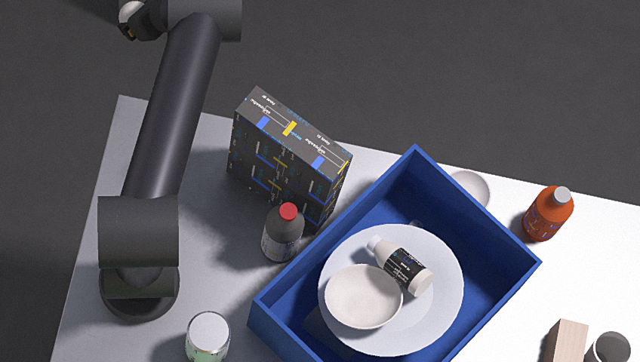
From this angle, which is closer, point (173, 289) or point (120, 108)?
point (173, 289)

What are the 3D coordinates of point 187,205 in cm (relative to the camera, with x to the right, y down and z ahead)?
(-23.8, 4.4, 266.5)

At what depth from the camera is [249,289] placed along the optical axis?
262.4cm

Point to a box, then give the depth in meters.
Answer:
(286, 158), 2.453 meters

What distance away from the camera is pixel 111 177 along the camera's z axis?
8.754ft

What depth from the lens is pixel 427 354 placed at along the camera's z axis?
8.581 ft

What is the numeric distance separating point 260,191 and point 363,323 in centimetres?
32.6

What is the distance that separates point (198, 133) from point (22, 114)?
3.415 ft

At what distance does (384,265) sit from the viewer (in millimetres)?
2508

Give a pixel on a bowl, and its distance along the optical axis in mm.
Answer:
[363, 296], 2541 mm

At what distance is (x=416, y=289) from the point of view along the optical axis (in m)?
2.479

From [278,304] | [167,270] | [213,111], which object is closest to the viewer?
[167,270]

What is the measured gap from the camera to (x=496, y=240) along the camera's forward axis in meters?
2.582

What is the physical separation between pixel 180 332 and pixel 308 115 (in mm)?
1217

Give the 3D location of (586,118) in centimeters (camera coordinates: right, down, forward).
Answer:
(68.0, -15.9, 378.4)

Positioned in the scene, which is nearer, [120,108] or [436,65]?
[120,108]

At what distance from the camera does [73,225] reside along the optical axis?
3.539 metres

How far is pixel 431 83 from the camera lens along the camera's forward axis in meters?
3.771

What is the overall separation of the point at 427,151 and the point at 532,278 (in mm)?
1052
